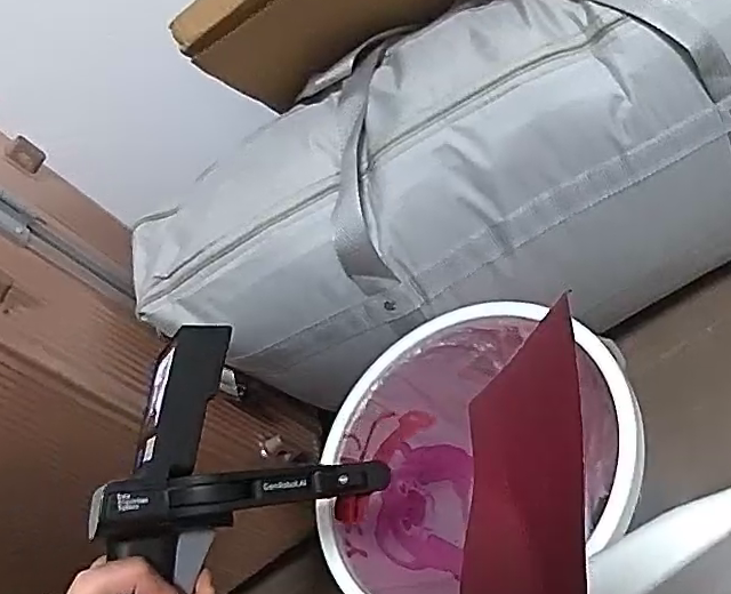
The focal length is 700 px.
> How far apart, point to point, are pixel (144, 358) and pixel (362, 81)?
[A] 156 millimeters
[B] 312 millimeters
B
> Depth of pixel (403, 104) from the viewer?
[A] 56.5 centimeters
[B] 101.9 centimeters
A
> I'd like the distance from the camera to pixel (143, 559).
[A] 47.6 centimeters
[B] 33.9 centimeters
B
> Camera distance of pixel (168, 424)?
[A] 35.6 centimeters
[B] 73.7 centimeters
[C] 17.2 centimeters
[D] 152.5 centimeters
A
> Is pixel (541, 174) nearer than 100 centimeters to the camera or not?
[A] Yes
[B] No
A
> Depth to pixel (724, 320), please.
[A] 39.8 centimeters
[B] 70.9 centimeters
B
